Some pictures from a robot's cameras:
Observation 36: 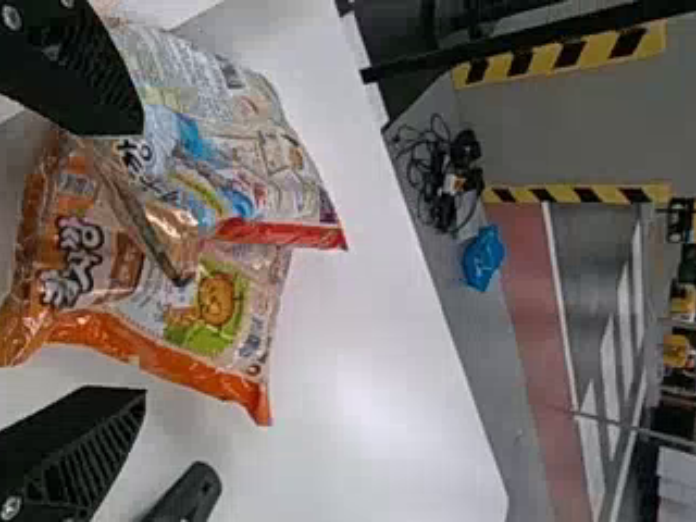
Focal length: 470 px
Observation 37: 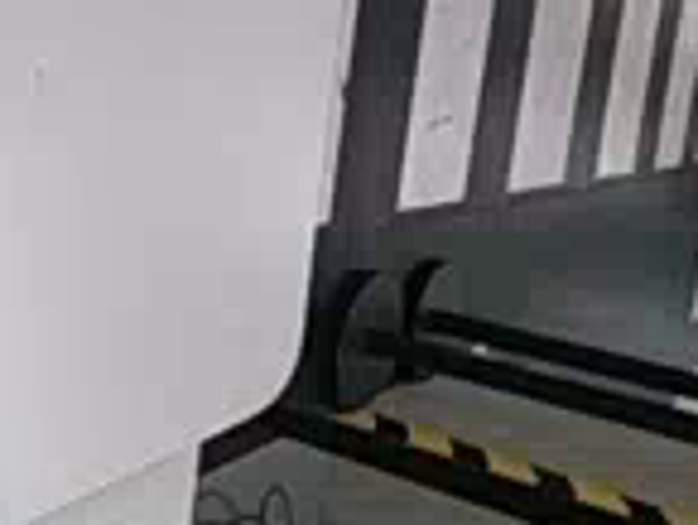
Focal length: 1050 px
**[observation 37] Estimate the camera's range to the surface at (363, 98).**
Approximately 2.22 meters.

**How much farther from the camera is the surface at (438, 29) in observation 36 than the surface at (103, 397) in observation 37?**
1.57 meters.

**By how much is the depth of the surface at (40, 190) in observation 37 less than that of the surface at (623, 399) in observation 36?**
6.30 meters.

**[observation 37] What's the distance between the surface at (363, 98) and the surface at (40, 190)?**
Approximately 1.87 meters.

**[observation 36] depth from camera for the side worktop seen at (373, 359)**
Approximately 0.60 meters.

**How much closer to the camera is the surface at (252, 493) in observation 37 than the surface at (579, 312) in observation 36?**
2.29 meters.

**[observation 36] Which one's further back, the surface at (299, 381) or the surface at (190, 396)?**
The surface at (299, 381).

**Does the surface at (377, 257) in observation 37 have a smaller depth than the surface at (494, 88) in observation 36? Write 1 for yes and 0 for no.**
0

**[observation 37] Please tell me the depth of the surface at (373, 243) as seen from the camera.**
Approximately 2.43 meters.

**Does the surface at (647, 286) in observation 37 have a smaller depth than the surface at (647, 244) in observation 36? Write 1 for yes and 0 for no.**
1

